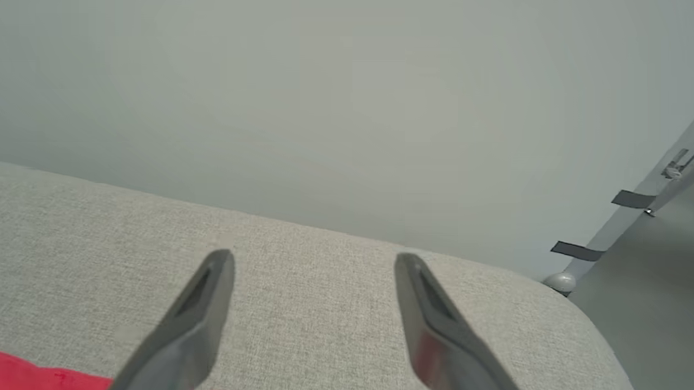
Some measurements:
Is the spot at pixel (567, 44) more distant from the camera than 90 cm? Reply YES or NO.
NO
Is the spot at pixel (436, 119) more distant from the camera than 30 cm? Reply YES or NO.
YES
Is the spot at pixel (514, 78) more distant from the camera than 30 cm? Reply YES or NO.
YES
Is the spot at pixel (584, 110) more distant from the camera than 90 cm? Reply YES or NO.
NO
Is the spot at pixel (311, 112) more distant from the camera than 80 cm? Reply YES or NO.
NO
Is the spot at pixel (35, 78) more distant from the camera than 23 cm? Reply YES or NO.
YES
